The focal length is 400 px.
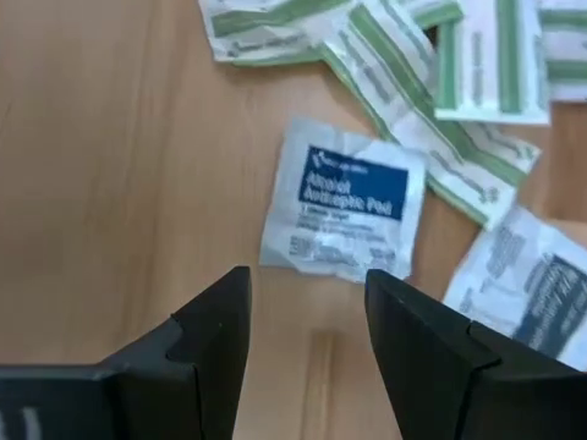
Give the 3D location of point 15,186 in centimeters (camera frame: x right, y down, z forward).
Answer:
(-8.7, -1.1, 12.0)

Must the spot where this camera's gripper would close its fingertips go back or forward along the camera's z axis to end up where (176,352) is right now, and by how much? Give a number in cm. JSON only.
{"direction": "back", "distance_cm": 4.8}

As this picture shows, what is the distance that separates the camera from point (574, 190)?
5.73 inches

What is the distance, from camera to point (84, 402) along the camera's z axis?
0.110 feet

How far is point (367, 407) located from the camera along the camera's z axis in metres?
0.13

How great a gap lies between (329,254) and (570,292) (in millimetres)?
87

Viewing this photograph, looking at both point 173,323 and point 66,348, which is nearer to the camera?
point 173,323

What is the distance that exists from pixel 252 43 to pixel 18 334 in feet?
0.39

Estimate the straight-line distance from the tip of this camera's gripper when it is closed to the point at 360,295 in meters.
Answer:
0.03

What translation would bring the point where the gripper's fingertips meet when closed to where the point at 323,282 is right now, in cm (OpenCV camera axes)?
(0.3, 0.1, 2.0)

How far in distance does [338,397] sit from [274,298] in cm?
3.8

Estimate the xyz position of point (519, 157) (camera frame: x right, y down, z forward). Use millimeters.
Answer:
(79, -22, 142)

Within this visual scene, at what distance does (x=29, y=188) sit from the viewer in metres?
0.12

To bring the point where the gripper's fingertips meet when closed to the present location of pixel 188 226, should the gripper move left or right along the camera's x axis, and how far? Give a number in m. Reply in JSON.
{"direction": "left", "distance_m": 0.040}

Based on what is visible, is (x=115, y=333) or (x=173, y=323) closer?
(x=173, y=323)

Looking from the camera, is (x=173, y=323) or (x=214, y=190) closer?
(x=173, y=323)

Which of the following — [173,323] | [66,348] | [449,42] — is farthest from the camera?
[449,42]

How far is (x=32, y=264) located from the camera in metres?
0.12

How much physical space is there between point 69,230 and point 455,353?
11.3 centimetres

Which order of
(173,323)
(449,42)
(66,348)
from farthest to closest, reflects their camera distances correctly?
(449,42)
(66,348)
(173,323)

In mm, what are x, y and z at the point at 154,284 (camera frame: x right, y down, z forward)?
(-44, 20, 123)

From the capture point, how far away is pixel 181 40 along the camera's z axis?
0.13 metres

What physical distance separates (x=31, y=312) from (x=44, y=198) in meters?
0.04

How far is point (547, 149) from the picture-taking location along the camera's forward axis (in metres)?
0.15

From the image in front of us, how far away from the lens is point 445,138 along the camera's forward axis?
13.8 cm

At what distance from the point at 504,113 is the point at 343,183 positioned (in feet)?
0.19

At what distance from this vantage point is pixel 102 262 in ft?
0.40
